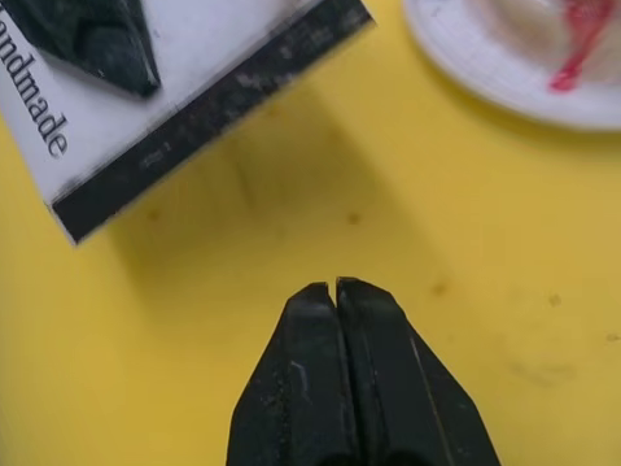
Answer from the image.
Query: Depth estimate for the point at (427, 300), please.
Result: 0.146 metres
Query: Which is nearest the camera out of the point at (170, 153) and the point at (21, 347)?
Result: the point at (170, 153)
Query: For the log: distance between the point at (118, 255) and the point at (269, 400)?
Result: 0.103 metres
